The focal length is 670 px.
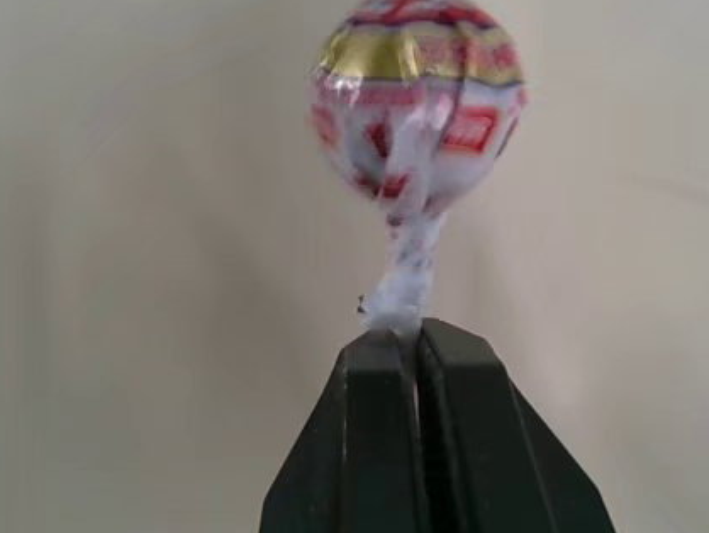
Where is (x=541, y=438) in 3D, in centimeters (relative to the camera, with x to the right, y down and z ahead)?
(1.9, 1.8, 6.8)

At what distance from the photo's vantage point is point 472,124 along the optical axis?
0.284 feet

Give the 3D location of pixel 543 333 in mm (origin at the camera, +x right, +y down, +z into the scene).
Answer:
(33, 12, 116)

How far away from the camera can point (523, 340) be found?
0.116 meters

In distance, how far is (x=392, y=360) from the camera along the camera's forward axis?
0.078 m

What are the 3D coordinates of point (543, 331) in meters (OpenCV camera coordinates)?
(0.033, 0.011, 0.116)

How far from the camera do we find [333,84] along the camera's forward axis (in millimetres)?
87

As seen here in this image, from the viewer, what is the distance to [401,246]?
3.64 inches

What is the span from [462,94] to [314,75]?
0.065 feet

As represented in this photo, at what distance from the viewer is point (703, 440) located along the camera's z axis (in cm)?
10.5

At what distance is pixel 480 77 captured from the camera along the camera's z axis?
8.6 centimetres

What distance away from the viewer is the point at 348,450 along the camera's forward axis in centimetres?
6.5

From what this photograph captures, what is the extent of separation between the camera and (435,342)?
83 millimetres

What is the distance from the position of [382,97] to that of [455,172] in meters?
0.014

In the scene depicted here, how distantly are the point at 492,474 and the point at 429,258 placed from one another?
0.037 m

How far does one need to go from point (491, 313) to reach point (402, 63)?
51mm
